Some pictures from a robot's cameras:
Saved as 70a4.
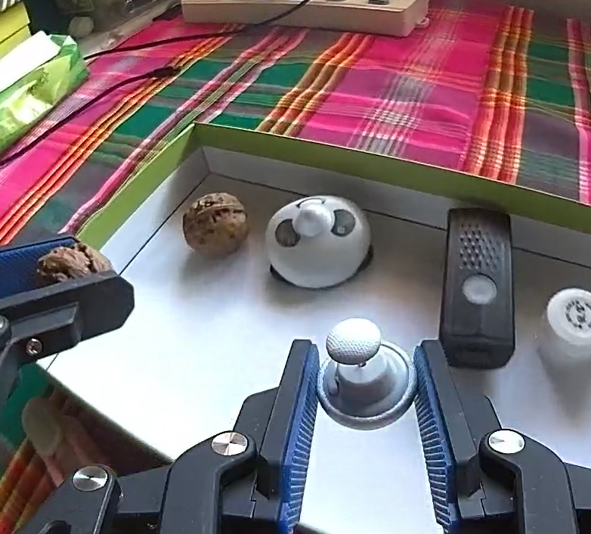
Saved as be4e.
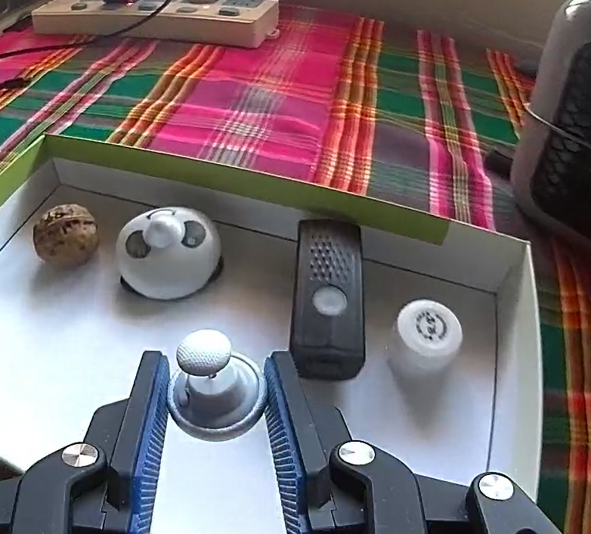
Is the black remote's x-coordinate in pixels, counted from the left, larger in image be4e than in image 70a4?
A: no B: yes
A
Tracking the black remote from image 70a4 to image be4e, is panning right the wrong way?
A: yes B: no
A
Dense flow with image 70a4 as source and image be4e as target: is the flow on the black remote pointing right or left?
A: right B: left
B
